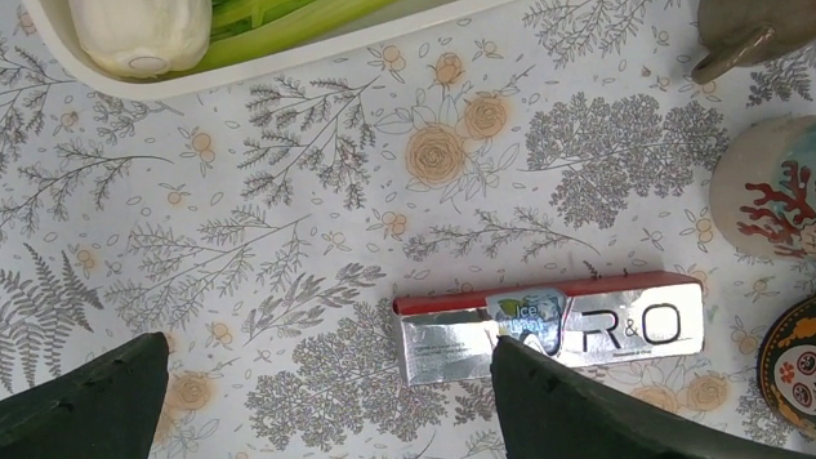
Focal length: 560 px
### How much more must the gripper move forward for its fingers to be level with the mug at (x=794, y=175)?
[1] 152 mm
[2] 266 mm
[1]

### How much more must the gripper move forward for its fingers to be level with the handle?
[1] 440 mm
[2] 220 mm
[2]

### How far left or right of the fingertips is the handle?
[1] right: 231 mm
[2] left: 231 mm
[1]

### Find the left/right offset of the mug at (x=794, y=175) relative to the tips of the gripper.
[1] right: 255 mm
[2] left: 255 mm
[1]

